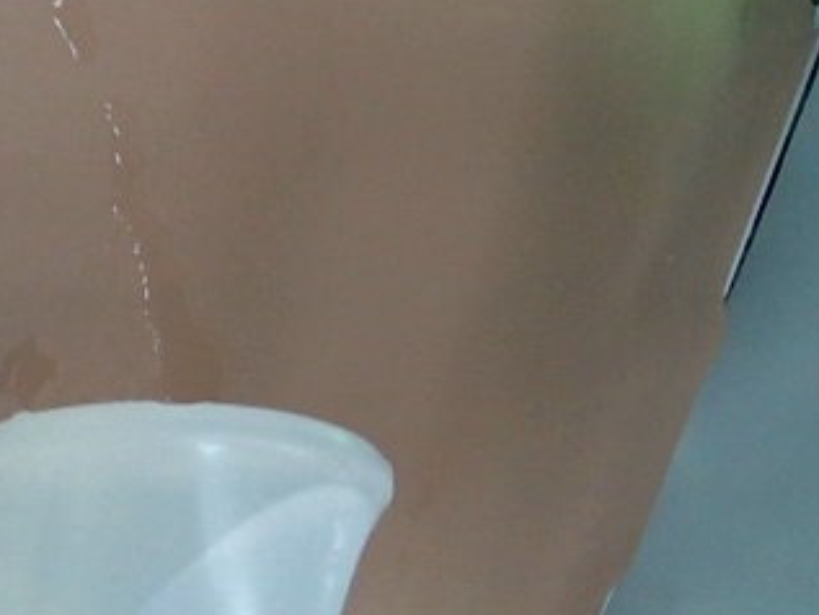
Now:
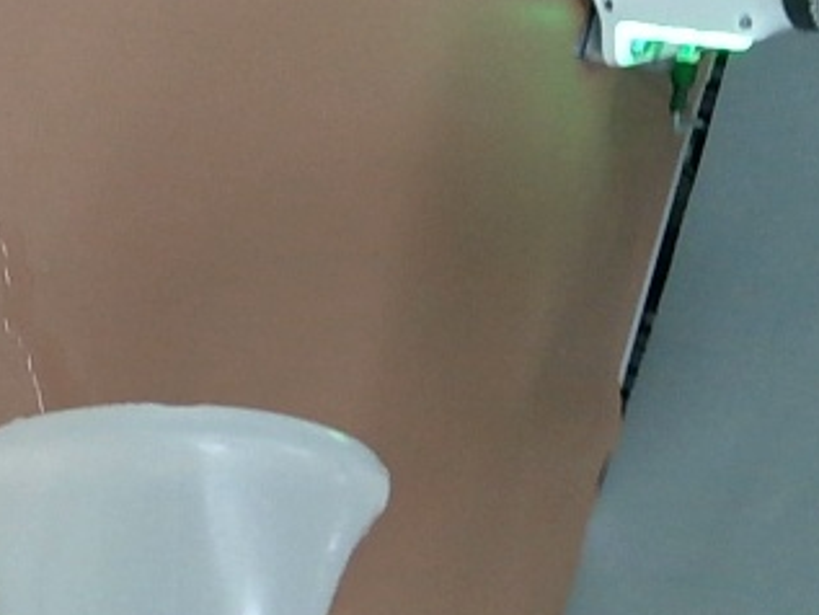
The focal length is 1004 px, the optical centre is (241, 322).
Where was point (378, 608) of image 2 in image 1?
[466, 511]
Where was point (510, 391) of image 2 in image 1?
[613, 298]
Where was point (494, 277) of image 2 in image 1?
[607, 178]
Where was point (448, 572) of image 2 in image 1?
[537, 479]
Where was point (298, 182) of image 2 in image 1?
[414, 69]
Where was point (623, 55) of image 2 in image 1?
out of view
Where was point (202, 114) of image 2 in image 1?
out of view
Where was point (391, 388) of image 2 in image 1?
[494, 290]
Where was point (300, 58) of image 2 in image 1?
out of view
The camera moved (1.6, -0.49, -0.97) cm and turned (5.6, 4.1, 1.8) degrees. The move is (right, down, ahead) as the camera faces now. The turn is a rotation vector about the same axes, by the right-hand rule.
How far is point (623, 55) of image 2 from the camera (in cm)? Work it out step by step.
In image 1: out of view, so can't triangulate
Depth ≈ 62.9 cm
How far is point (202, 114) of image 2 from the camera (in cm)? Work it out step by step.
In image 1: out of view, so can't triangulate
Depth ≈ 43.4 cm
